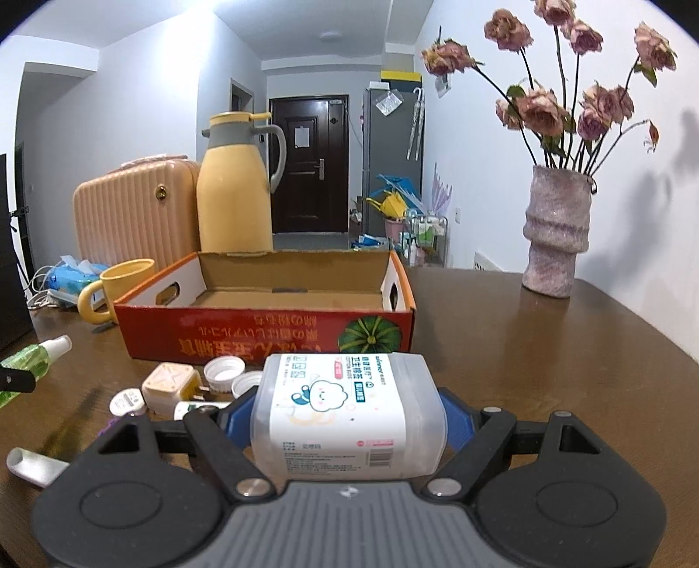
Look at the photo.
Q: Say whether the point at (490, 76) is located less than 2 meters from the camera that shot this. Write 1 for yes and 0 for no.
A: 1
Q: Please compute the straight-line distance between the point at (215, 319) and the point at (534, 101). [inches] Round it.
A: About 18 inches.
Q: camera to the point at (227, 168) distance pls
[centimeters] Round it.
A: About 49 centimeters.
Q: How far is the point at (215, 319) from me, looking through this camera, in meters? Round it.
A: About 0.29 meters.
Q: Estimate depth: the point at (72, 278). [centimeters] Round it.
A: About 43 centimeters.
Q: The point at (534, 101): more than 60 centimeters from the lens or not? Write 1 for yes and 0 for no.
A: 0
